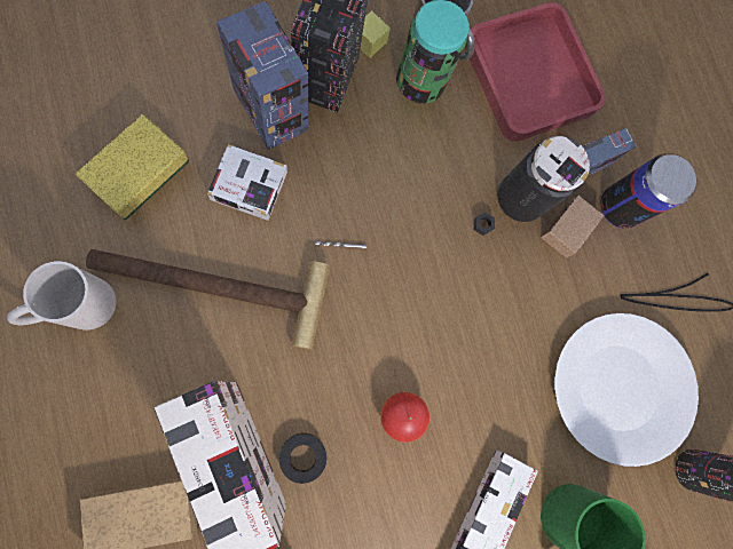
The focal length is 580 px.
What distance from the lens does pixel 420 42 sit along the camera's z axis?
0.70m

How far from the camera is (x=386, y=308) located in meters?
0.77

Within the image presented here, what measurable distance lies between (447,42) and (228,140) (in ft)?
1.03

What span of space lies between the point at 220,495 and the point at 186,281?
290mm

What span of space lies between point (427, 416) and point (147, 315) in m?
0.37

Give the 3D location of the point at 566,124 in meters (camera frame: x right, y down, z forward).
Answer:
(0.288, -0.217, 0.837)

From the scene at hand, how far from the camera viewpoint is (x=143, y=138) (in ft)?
2.43

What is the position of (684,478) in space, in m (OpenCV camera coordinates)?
(0.407, 0.262, 0.744)

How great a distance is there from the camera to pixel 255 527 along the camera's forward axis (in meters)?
0.52

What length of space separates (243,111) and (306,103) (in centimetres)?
12.3

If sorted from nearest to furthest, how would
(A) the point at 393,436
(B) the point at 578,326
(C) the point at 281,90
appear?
1. (C) the point at 281,90
2. (A) the point at 393,436
3. (B) the point at 578,326

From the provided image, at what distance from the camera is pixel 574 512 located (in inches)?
26.02

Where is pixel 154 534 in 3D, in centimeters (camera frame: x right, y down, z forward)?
(-24.0, 29.5, 65.6)

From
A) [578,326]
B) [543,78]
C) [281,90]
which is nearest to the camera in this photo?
[281,90]

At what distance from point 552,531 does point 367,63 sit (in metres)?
0.67

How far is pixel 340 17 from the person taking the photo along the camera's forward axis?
0.66 meters

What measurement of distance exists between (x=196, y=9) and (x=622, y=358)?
0.76 metres

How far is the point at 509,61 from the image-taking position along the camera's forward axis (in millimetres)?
849

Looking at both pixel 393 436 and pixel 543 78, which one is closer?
pixel 393 436

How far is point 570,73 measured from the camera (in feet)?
2.81

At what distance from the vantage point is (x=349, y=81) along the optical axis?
0.82 meters

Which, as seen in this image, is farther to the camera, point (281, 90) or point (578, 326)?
point (578, 326)

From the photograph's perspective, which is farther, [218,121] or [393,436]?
[218,121]
